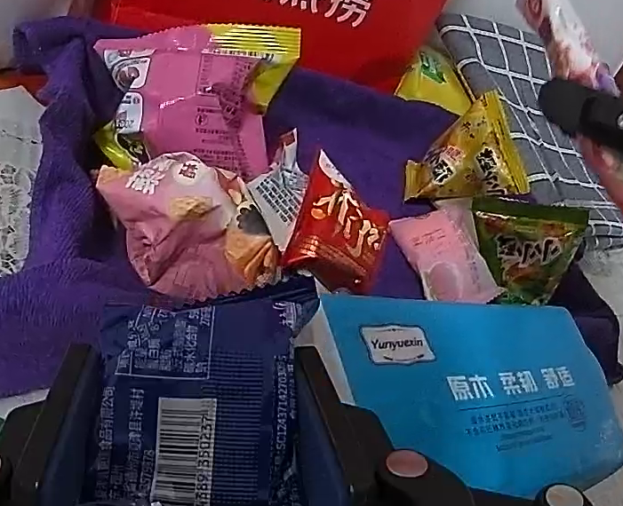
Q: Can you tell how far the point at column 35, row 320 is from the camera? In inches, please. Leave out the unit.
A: 6.0
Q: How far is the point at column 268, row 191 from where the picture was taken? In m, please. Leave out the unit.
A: 0.239
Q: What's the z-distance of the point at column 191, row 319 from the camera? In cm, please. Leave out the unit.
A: 11.6
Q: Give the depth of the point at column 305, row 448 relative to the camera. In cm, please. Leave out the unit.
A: 10.0
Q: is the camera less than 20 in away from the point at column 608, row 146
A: Yes.
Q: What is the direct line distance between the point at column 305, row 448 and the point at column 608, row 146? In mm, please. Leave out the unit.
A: 151
